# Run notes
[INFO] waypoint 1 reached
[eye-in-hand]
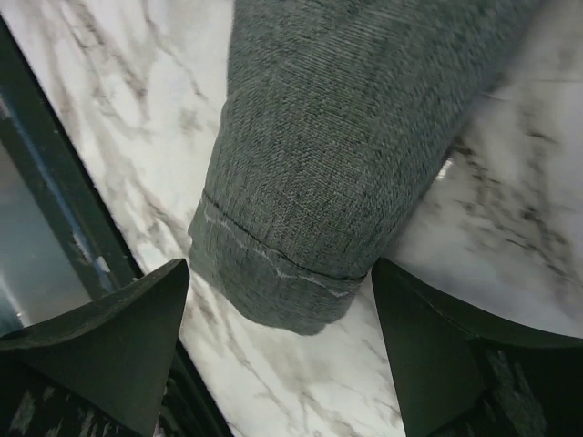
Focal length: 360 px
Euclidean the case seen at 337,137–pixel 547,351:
8 cm
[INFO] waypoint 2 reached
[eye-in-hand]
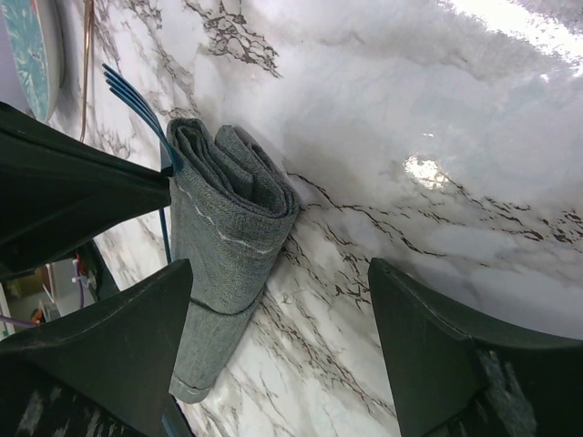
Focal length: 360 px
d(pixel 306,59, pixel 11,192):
13 cm
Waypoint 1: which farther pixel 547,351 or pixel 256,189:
pixel 256,189
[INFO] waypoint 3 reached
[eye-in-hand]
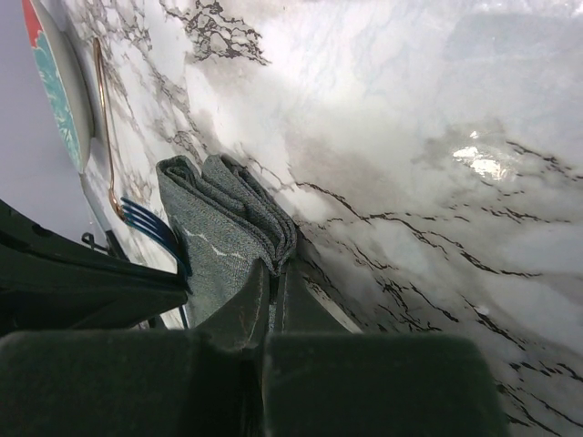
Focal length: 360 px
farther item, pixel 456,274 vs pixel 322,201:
pixel 322,201
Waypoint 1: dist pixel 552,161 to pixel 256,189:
9 cm
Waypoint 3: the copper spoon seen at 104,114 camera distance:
36 cm
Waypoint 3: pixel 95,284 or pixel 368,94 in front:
pixel 368,94
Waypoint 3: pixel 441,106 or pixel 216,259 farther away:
pixel 216,259
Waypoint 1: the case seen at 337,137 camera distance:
11 cm
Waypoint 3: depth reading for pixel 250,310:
9 cm
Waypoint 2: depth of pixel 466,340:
7 cm
